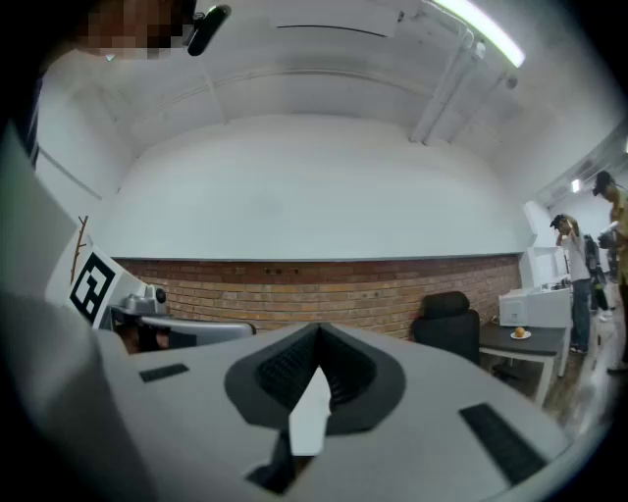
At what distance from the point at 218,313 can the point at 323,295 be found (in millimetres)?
738

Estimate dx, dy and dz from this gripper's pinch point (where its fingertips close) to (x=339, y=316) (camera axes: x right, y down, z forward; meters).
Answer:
(0.140, 0.368, 0.798)

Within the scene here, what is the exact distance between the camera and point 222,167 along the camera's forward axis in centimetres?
105.8

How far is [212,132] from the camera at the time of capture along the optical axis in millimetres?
1223

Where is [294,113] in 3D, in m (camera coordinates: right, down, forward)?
(-0.270, -1.590, 1.339)

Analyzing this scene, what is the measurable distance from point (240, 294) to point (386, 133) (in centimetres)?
209.3

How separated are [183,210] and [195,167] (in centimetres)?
49.9

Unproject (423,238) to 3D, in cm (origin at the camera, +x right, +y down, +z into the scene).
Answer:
(76.2, -8.8, 94.7)

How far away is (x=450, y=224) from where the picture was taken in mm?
1012

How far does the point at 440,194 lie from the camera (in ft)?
3.619

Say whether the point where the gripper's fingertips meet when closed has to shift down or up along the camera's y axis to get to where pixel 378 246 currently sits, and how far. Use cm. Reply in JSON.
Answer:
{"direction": "up", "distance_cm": 8.0}

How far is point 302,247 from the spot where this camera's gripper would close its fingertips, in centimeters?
78.0

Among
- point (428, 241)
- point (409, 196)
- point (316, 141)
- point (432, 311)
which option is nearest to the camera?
point (432, 311)

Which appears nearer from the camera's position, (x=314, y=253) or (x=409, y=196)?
(x=314, y=253)

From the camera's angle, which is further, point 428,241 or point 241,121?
point 241,121

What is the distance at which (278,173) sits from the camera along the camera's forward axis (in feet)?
3.430

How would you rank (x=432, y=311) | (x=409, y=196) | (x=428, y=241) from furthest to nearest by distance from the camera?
1. (x=409, y=196)
2. (x=428, y=241)
3. (x=432, y=311)

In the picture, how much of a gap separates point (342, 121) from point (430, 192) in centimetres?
120.1

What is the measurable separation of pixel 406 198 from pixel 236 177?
135.6 centimetres

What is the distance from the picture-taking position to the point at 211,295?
0.899 metres

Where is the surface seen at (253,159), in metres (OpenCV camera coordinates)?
(-0.549, -0.779, 1.088)

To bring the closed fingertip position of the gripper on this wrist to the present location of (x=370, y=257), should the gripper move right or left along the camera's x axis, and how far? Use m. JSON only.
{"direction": "right", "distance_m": 0.327}

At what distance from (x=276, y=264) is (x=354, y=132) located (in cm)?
149.3

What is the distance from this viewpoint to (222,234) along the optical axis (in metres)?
0.880

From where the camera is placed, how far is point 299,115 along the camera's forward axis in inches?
52.25

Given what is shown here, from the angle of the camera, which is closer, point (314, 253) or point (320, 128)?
point (314, 253)

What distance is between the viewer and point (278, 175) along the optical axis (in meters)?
1.039
